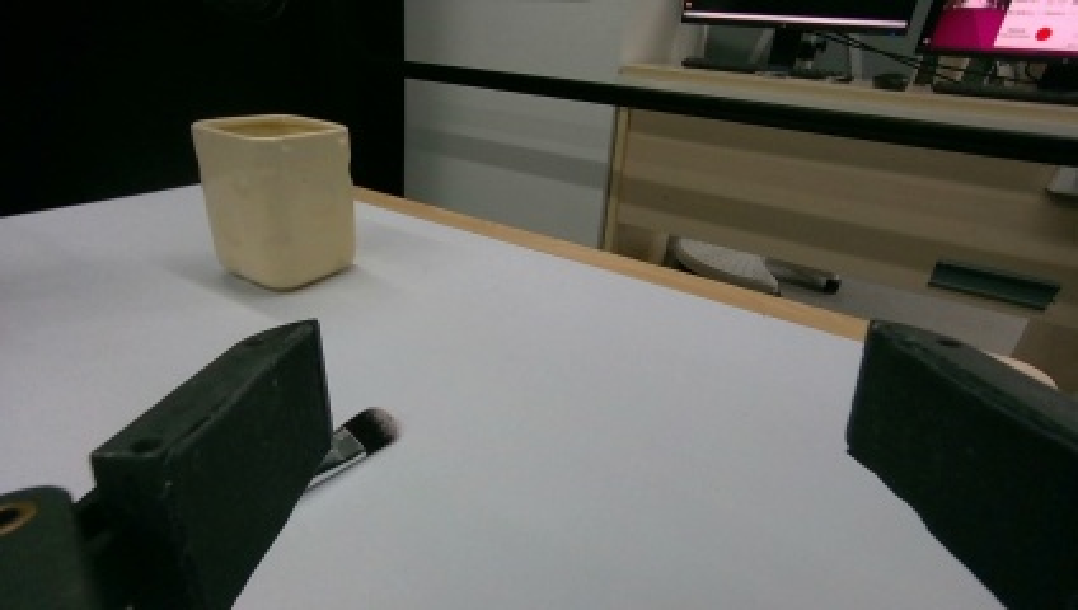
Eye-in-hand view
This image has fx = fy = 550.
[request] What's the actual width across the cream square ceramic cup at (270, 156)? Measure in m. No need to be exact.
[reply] It's about 0.10 m across.
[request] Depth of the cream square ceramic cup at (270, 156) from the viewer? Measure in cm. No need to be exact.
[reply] Maybe 35 cm.
